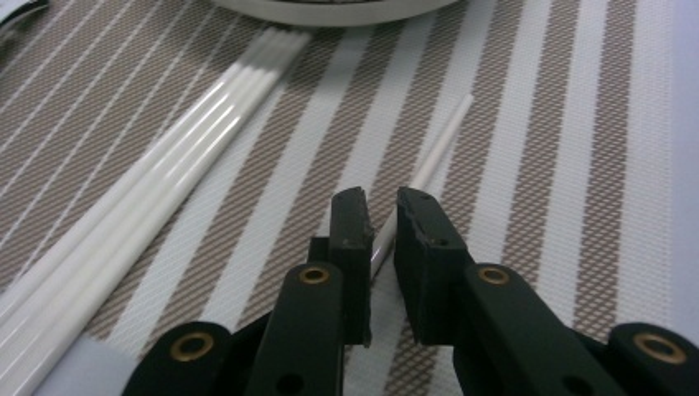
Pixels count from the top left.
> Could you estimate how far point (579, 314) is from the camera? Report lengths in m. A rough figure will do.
0.10m.
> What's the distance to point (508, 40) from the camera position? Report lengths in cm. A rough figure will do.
15cm.
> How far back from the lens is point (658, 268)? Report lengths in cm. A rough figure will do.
11cm.
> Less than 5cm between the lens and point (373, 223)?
No.
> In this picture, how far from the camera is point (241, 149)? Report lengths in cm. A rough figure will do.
13cm.
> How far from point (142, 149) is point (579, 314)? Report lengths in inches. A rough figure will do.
6in.
